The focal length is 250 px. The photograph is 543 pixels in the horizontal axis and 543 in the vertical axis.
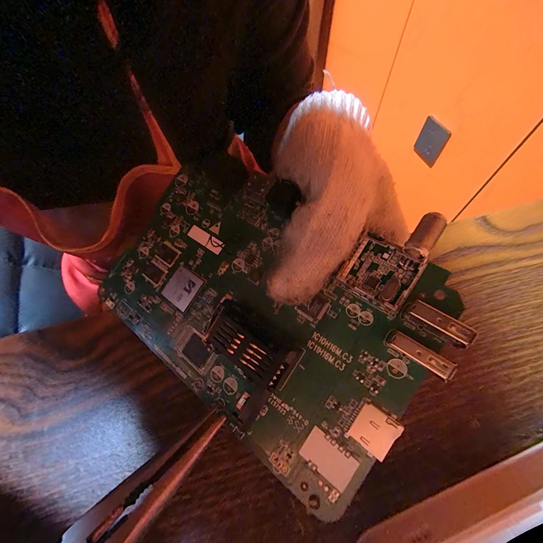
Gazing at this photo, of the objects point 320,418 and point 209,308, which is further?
point 209,308

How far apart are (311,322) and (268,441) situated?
52mm

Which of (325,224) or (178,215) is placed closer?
(325,224)

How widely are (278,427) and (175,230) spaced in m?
0.115

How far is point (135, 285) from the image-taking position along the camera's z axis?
0.144 metres

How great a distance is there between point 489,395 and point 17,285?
21.78 inches

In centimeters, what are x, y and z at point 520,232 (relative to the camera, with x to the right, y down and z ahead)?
(16.3, -2.6, 16.2)

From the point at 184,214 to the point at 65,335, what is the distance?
0.096 meters

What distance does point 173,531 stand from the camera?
0.098 metres

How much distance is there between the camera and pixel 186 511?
10.1 centimetres

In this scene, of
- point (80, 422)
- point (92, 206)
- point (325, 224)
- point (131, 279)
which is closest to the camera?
point (325, 224)

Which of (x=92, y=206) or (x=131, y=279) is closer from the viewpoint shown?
(x=131, y=279)

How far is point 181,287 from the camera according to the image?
133 mm

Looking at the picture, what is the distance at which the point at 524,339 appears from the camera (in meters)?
0.128

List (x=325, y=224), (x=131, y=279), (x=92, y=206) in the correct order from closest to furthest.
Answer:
1. (x=325, y=224)
2. (x=131, y=279)
3. (x=92, y=206)

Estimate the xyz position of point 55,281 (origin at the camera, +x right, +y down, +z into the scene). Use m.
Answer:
(-0.370, 0.017, 0.423)

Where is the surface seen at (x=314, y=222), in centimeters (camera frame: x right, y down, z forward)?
(1.6, -1.9, 9.5)

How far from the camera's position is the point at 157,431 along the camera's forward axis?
11.6 centimetres

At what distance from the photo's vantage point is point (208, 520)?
0.099 metres

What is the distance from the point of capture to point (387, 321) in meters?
0.100

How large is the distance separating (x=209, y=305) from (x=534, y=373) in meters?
0.164

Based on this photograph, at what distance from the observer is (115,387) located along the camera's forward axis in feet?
0.412
